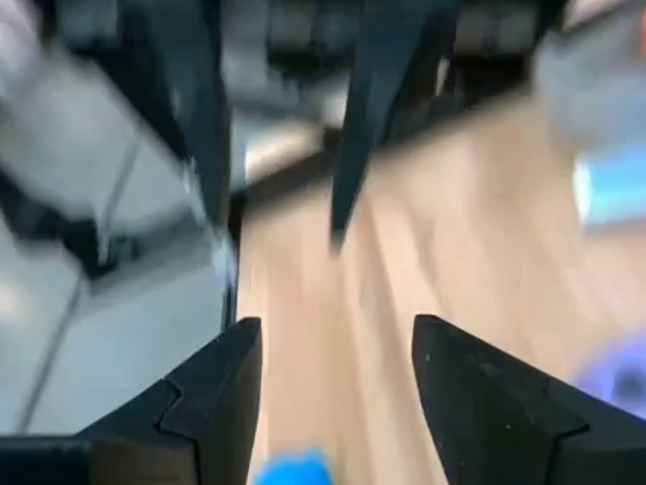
1. Quick one: depth of the point at 639,122?
42.1 centimeters
2. Say which is more distant from the camera: the point at 371,420 or the point at 64,342.
The point at 64,342
3. Quick one: depth of the point at 590,114?
44.1 centimeters
4. How far does the point at 627,244 lie from the point of view of this shot?
41.2 centimeters
5. What is the direct line distance between the point at 514,297 and the point at 627,244?
9.6 centimeters
6. How far away from the viewer does the point at 514,297 sit?
42.3 centimeters
7. How far from the point at 64,342 is the point at 371,420?
222.0 centimeters
8. Camera distance of the point at 380,411?
40.5 centimeters
